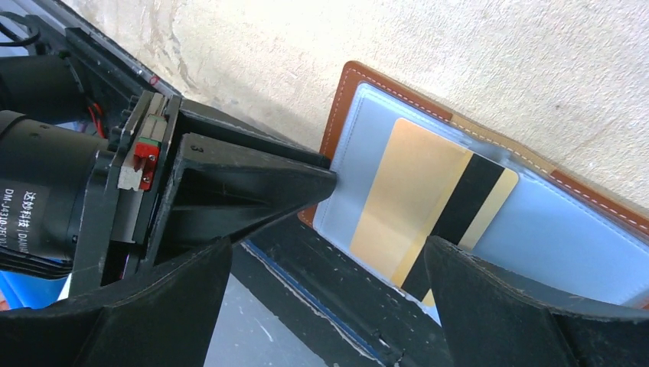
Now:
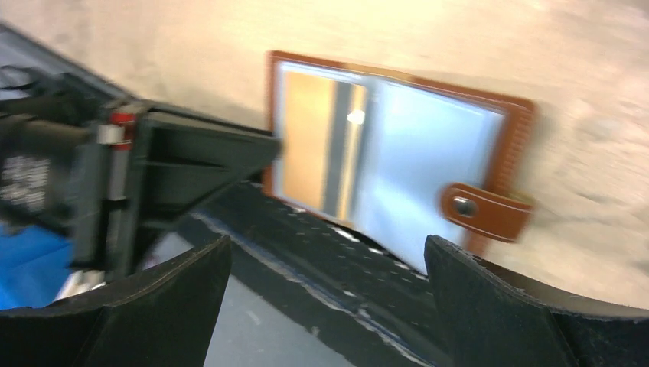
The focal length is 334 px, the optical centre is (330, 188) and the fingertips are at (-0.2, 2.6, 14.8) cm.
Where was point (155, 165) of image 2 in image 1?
[183, 209]
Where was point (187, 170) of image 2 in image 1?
[222, 209]
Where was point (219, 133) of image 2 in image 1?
[268, 170]
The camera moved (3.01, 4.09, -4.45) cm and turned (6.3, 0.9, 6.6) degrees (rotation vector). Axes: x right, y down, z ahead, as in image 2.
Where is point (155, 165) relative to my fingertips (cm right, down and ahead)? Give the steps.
Match in image 1: (183, 209)
Lens distortion: small
Without the rotation = (183, 209) rotated by (-6.3, -0.9, -6.6) degrees = (180, 264)
Shift in y = 264 - 165 = 99 px
Pixels from centre = 264 - 188 = 76 px
Depth = (focal length * move down - pixels from centre * move ahead) / shift = (334 * 4.09 - 76 * (-4.45)) / 99 = (1366.06 - (-338.2)) / 99 = 1704.26 / 99 = 17.2 cm
Right of the camera = (x - centre x) * depth / focal length = (155 - 330) * 17.2 / 334 = -9.0 cm
Down from the camera = (y - centre y) * depth / focal length = (165 - 188) * 17.2 / 334 = -1.2 cm
Offset = (right, down, depth) - fingertips = (-9.0, -1.2, 17.2) - (-0.2, 2.6, 14.8) = (-8.8, -3.8, 2.4) cm
Between the fingers? no
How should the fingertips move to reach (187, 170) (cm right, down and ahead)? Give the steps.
Match in image 1: (222, 209)
Lens distortion: small
Without the rotation = (222, 209) rotated by (-6.3, -0.9, -6.6) degrees = (220, 259)
Shift in y = 259 - 170 = 89 px
Pixels from centre = 259 - 188 = 71 px
Depth = (focal length * move down - pixels from centre * move ahead) / shift = (334 * 4.09 - 71 * (-4.45)) / 89 = (1366.06 - (-315.95)) / 89 = 1682.01 / 89 = 18.9 cm
Right of the camera = (x - centre x) * depth / focal length = (187 - 330) * 18.9 / 334 = -8.1 cm
Down from the camera = (y - centre y) * depth / focal length = (170 - 188) * 18.9 / 334 = -1.0 cm
Offset = (right, down, depth) - fingertips = (-8.1, -1.0, 18.9) - (-0.2, 2.6, 14.8) = (-7.9, -3.6, 4.1) cm
Between the fingers? no
